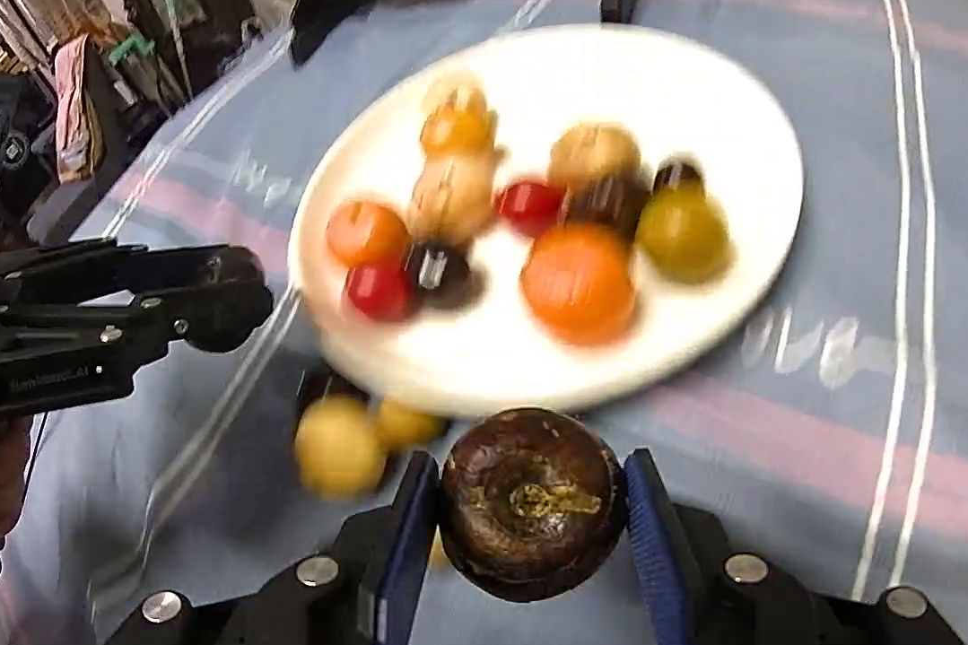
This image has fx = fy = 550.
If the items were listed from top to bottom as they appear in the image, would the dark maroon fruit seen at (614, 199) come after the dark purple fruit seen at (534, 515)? No
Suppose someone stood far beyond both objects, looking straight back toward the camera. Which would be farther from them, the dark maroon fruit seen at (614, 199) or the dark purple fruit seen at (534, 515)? The dark purple fruit
